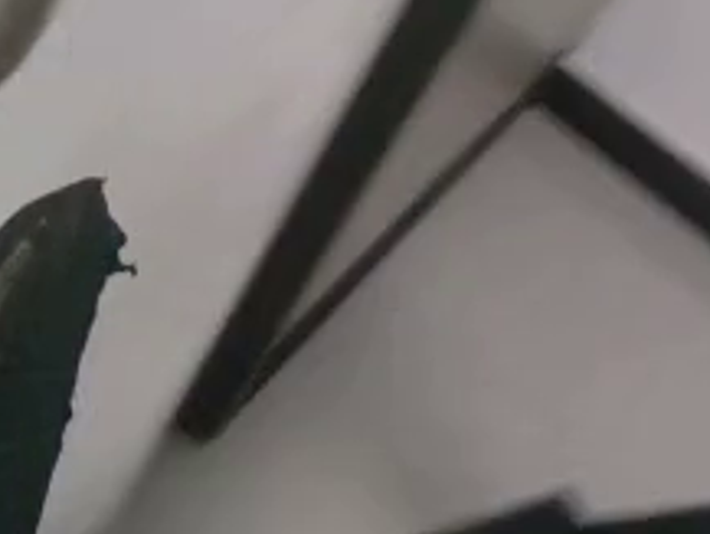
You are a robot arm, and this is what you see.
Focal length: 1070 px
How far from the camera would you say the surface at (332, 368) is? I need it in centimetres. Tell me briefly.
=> From the viewpoint of this photo, the surface at (332, 368) is 96.9 centimetres away.
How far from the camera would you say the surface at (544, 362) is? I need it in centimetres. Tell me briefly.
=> From the viewpoint of this photo, the surface at (544, 362) is 106.2 centimetres away.
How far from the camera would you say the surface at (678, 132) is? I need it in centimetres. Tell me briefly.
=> From the viewpoint of this photo, the surface at (678, 132) is 127.4 centimetres away.
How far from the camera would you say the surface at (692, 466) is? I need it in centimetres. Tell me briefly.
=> From the viewpoint of this photo, the surface at (692, 466) is 106.2 centimetres away.
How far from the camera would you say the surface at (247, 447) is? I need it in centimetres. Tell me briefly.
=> From the viewpoint of this photo, the surface at (247, 447) is 86.8 centimetres away.
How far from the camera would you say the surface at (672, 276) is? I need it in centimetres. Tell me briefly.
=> From the viewpoint of this photo, the surface at (672, 276) is 124.8 centimetres away.
